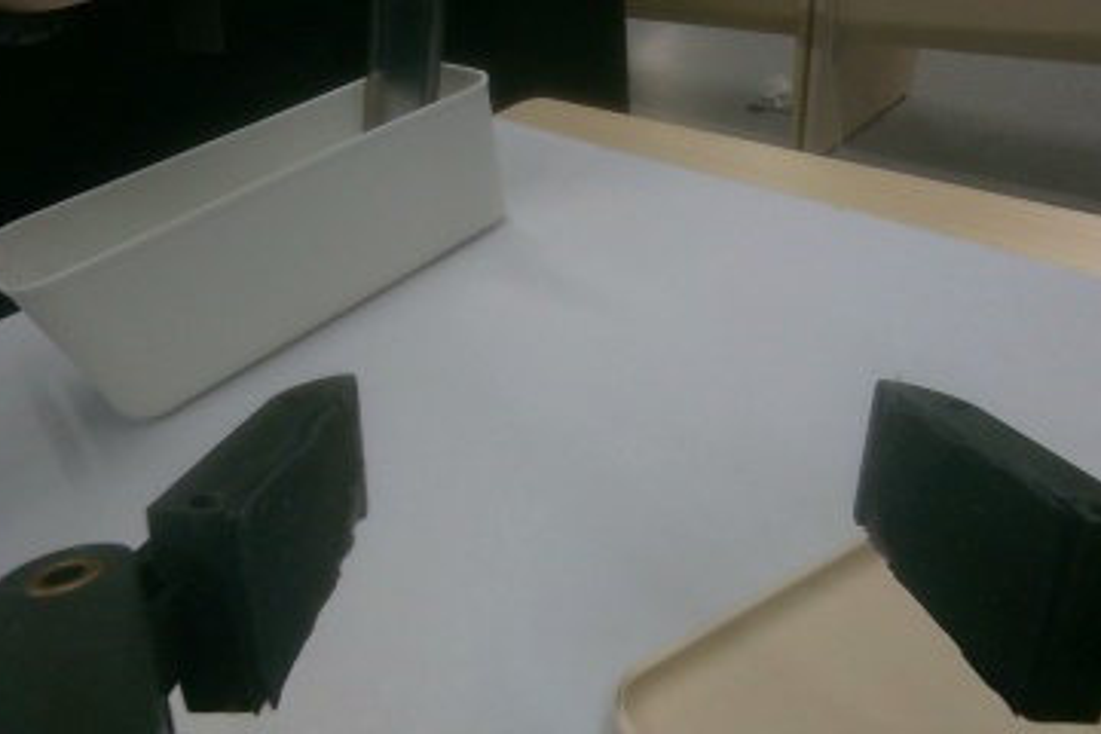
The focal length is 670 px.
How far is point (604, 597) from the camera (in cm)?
23.7
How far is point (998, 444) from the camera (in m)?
0.076
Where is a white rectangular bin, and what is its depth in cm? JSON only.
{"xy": [175, 270], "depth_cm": 32.3}
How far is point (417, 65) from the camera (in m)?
0.404
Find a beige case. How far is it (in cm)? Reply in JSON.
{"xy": [833, 662], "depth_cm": 20.7}
